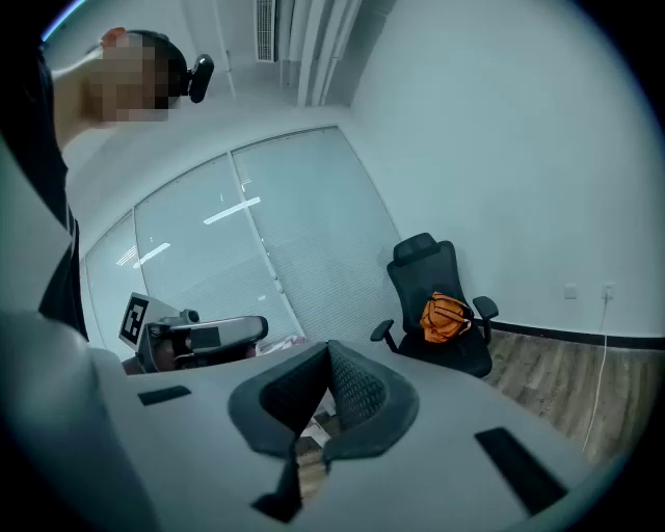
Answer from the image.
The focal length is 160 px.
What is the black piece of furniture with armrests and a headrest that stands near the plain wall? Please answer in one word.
Chair
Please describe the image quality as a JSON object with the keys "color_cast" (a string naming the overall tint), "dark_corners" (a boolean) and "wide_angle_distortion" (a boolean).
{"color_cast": "bluish-green", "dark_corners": true, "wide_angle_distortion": true}
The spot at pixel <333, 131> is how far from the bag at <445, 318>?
1.876 metres.
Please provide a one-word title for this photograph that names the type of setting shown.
Office
